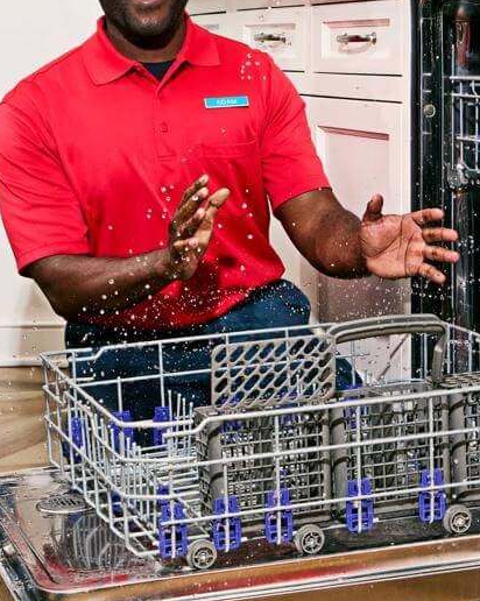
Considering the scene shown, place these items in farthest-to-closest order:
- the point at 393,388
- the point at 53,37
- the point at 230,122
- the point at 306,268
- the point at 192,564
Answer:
the point at 53,37 → the point at 306,268 → the point at 230,122 → the point at 393,388 → the point at 192,564

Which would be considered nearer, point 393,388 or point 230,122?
point 393,388

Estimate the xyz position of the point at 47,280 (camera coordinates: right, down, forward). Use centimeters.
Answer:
(-30, -3, 224)

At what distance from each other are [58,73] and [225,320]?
508 millimetres

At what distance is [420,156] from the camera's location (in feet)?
7.77

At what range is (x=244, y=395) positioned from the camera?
1.96 m

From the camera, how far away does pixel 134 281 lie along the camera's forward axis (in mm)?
2073

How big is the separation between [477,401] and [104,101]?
3.05 feet

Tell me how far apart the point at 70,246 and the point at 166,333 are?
212mm

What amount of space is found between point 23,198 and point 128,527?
2.40ft

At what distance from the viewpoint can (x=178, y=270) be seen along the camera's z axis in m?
1.91

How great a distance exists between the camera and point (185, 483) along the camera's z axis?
1.76 metres

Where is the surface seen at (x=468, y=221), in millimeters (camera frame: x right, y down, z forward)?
(356, -122, 2221)

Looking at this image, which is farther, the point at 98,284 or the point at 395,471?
the point at 98,284

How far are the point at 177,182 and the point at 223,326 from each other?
25 centimetres

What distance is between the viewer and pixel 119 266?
6.95 feet

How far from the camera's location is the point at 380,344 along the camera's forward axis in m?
2.63

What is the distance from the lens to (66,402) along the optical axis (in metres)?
1.89

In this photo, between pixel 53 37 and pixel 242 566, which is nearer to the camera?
pixel 242 566

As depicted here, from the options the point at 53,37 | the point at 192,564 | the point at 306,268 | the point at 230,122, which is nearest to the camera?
the point at 192,564

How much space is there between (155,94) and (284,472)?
90 centimetres

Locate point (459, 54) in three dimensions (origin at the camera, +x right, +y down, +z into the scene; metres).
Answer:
(0.35, -0.39, 2.24)

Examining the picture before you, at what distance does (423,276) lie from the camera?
6.88ft
